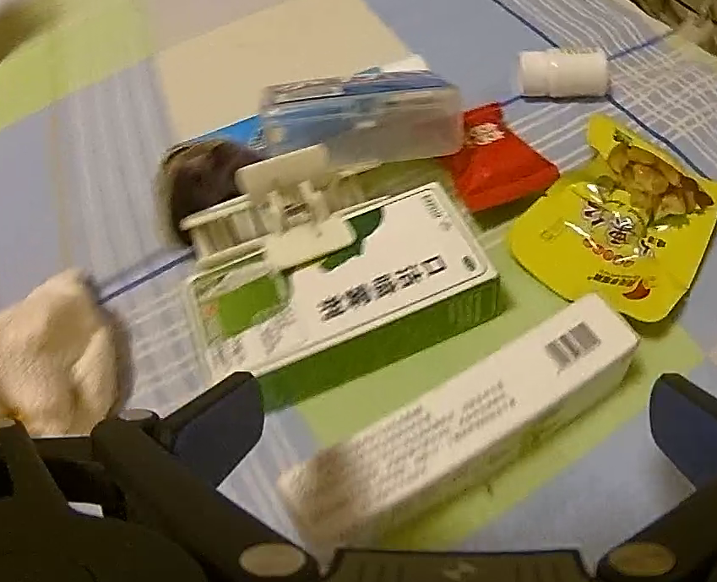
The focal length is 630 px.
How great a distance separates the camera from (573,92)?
0.313m

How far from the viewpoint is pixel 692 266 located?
0.239 m

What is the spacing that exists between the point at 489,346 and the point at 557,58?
0.166 m

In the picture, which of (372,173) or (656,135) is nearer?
(372,173)

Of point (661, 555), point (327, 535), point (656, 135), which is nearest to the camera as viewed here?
point (661, 555)

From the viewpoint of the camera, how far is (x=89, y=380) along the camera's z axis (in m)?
0.241

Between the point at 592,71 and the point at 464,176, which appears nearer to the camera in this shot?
the point at 464,176

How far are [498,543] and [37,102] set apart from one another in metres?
0.385

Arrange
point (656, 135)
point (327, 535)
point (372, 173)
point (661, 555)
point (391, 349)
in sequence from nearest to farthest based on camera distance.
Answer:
point (661, 555) → point (327, 535) → point (391, 349) → point (372, 173) → point (656, 135)

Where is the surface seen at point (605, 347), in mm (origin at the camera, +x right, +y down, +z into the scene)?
(81, 20, 196)

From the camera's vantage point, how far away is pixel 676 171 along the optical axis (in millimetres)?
268

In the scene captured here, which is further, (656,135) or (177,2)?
(177,2)

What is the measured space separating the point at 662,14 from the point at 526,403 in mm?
940

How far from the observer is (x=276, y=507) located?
0.733 ft

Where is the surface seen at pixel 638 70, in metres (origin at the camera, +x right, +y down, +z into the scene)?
(0.163, -0.129, 0.328)

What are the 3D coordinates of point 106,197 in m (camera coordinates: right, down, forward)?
(-0.138, -0.047, 0.321)

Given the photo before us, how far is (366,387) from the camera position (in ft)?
0.807

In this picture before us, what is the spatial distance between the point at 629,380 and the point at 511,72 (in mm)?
196

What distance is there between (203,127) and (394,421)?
222 mm

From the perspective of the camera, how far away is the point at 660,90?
31.6 centimetres

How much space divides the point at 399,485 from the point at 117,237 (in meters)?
0.200

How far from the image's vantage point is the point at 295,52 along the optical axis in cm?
36.9

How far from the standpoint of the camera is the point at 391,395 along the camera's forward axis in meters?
0.242
